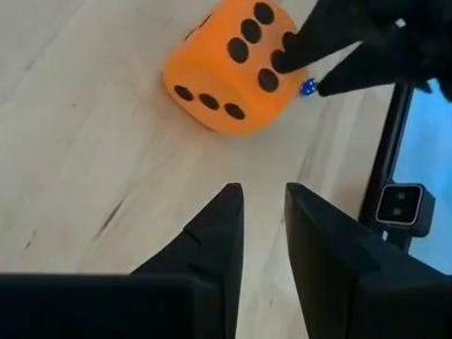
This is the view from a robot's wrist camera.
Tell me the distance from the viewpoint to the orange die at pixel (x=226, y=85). 25.2cm, roughly.
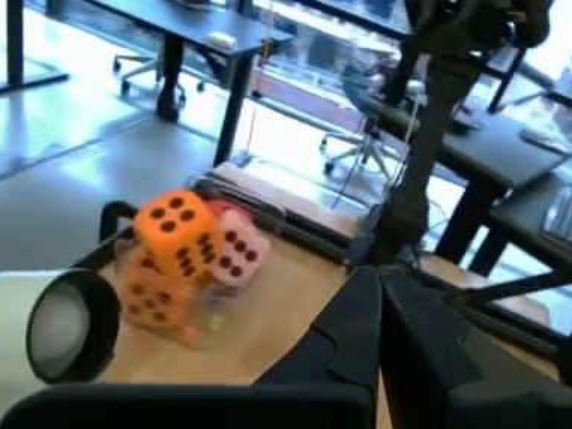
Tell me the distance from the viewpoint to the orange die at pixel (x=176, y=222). 61.0cm, roughly.
